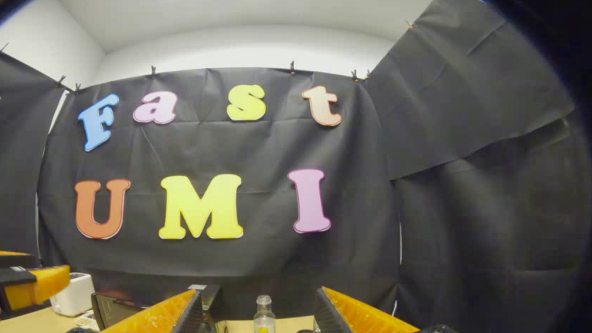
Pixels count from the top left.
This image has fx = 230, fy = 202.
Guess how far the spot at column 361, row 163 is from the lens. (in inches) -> 42.0in
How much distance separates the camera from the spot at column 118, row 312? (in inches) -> 12.3in
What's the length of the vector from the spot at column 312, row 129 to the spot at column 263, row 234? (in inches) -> 23.7in
